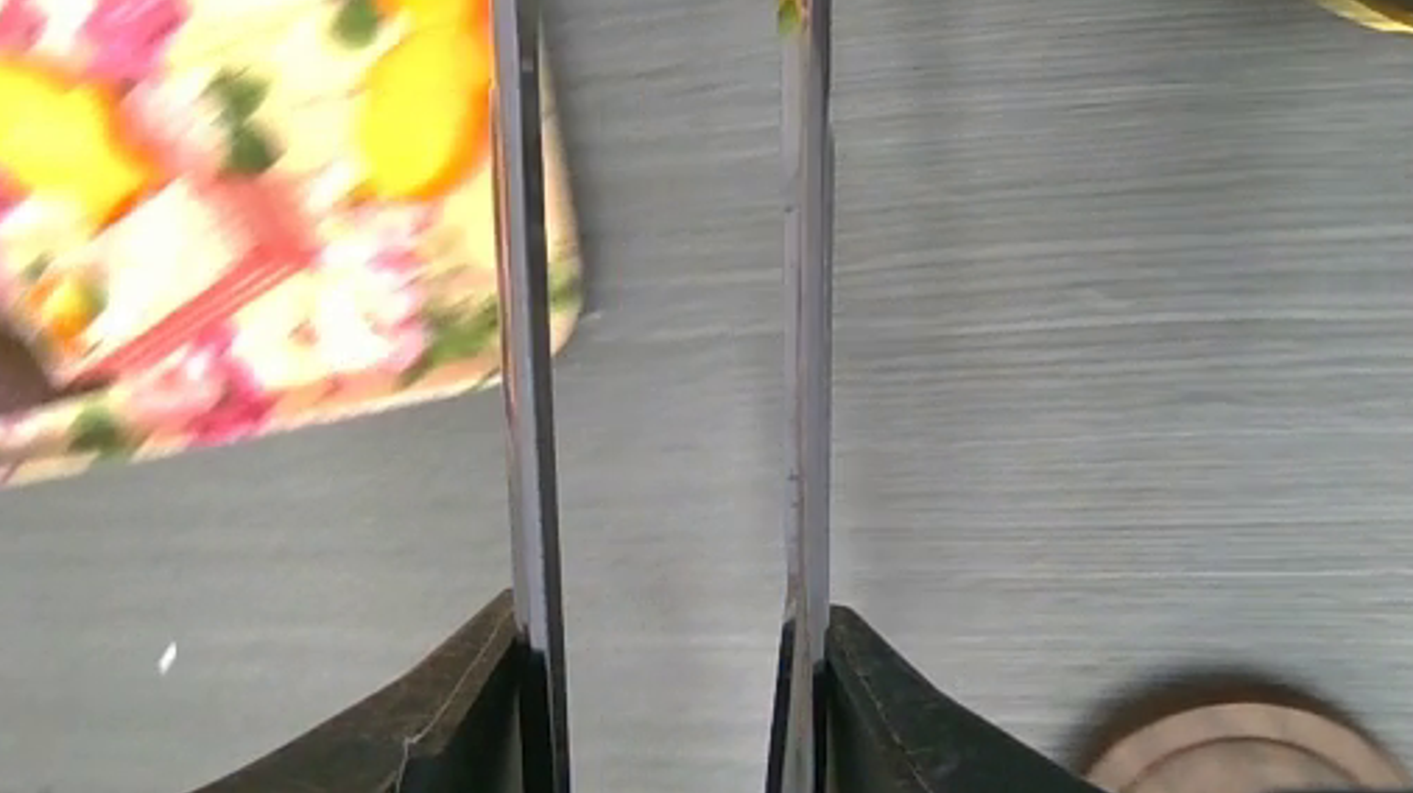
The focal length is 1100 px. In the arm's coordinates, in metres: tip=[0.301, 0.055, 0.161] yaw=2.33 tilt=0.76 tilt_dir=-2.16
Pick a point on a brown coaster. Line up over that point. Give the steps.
Brown coaster: pixel (1196, 769)
Going straight down, the gripper lands at: (799, 486)
Gap right in the image: about 0.101 m
Gap up in the image: about -0.067 m
Image right, in the arm's axes = (cos(yaw), sin(yaw)) = (cos(2.33), sin(2.33)) = (-0.688, 0.725)
Image up, in the arm's axes = (-sin(yaw), cos(yaw)) = (-0.725, -0.688)
Move = gap right * image right + gap up * image up = 0.101 * (-0.688, 0.725) + (-0.067) * (-0.725, -0.688) = (-0.021, 0.119) m
New position = tip + move = (0.301, 0.055) + (-0.021, 0.119) = (0.280, 0.174) m
Distance to move = sqrt((-0.021)^2 + 0.119^2) = 0.121 m
Lined up before moving (within 0.02 m)? 0.121 >= 0.02, so no
